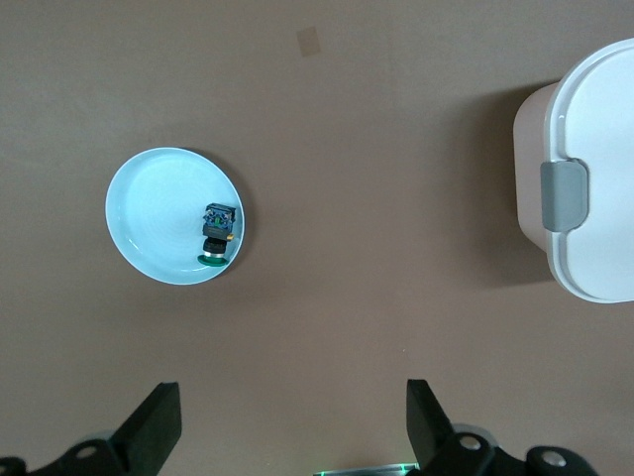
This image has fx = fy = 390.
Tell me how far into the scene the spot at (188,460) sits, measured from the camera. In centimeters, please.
63.6 cm

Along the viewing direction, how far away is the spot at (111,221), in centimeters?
50.6 cm

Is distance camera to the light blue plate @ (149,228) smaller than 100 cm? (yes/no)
yes

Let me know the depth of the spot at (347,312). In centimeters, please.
54.8 cm

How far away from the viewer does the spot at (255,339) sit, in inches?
22.3 in

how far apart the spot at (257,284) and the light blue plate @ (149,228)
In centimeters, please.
16.5 cm

